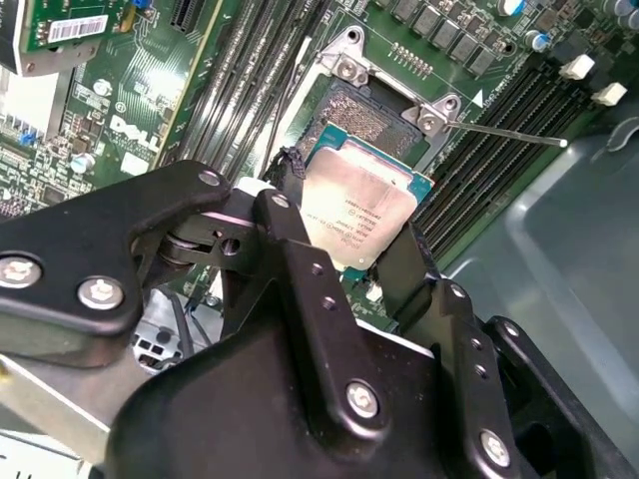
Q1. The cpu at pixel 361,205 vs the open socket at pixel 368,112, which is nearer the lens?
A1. cpu

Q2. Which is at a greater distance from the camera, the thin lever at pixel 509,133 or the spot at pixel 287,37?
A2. spot at pixel 287,37

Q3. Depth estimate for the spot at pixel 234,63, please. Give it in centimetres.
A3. 18.2

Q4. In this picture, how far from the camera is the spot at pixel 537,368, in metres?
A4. 0.103

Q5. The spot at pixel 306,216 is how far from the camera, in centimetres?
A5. 15.0

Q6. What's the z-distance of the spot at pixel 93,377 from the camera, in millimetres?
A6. 62

